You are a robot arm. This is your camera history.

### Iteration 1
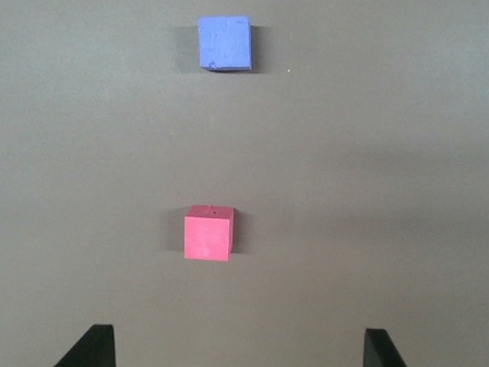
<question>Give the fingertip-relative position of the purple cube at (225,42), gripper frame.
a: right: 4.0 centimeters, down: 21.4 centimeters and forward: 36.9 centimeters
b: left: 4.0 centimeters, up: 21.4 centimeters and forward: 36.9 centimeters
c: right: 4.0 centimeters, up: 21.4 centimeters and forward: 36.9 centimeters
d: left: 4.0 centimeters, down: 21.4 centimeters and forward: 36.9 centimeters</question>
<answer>b: left: 4.0 centimeters, up: 21.4 centimeters and forward: 36.9 centimeters</answer>

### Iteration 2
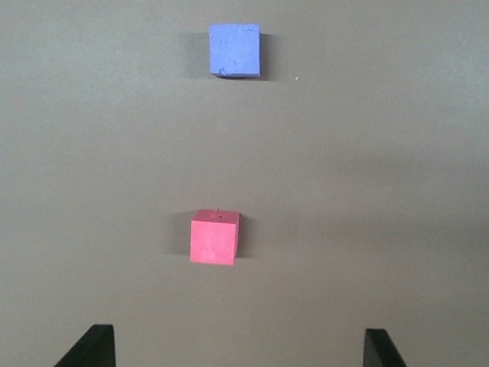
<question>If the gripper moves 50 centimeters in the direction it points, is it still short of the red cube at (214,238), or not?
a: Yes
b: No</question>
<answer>b: No</answer>
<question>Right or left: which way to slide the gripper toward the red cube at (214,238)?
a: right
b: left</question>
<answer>b: left</answer>

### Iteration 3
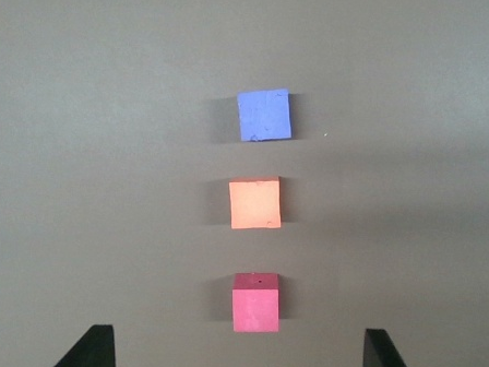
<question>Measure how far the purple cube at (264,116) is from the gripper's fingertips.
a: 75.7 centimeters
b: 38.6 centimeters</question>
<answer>b: 38.6 centimeters</answer>

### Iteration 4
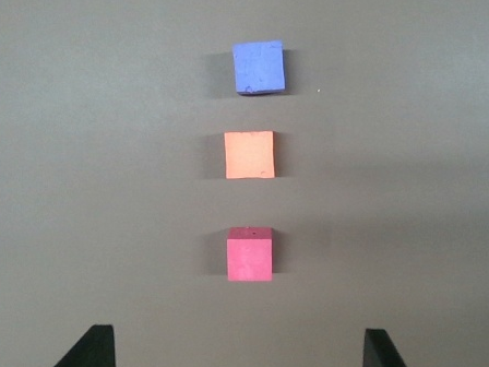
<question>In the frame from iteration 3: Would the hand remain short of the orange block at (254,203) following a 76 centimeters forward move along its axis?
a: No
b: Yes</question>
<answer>a: No</answer>
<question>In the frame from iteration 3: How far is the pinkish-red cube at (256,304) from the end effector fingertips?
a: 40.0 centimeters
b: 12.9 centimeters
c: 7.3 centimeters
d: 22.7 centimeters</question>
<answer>a: 40.0 centimeters</answer>
